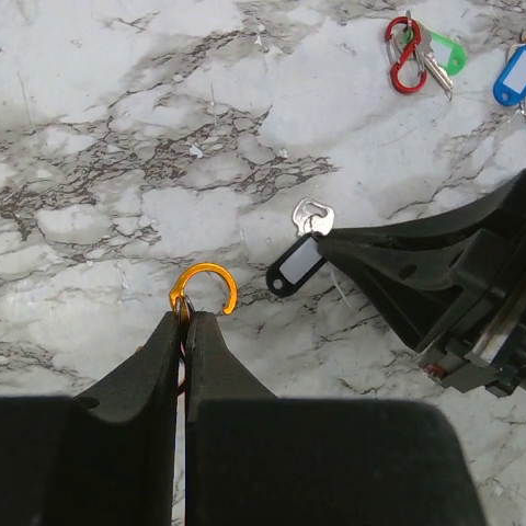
What's the depth to the marble table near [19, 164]? 0.239 metres
For the silver key, is its width over 0.01 metres? (Y/N) Y
Let me check the distance from the silver key near [312, 215] to the red carabiner near [406, 54]. 0.129 metres
How far away does the red carabiner sit from the point where this was shot? 0.283 metres
Depth-wise, which is further back, the blue tag near [519, 75] or the black tag near [297, 263]? The blue tag
